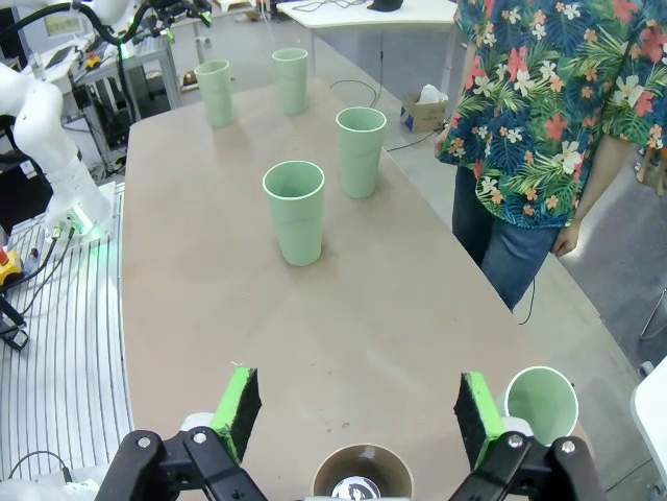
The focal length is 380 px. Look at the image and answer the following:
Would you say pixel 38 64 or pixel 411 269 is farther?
pixel 38 64

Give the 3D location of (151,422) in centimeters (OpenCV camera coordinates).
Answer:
(-25.7, 22.3, 45.4)

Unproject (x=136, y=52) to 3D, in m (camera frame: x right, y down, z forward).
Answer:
(-1.243, -1.327, 1.863)

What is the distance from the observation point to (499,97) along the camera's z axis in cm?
65.2

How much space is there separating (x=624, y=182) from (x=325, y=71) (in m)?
2.778

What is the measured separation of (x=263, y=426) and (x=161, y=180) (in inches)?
23.75

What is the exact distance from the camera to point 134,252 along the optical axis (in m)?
0.652

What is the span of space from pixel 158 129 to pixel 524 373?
1.033 metres

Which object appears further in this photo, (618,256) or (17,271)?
(618,256)

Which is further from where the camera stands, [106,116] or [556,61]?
[106,116]

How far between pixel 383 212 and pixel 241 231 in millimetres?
268

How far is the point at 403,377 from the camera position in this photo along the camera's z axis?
50.1 centimetres

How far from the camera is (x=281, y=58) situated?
0.862 m

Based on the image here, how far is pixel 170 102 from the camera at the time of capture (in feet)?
7.365

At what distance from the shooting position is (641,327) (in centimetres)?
150.9

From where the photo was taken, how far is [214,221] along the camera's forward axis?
0.694 metres

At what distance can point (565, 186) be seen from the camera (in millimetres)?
656

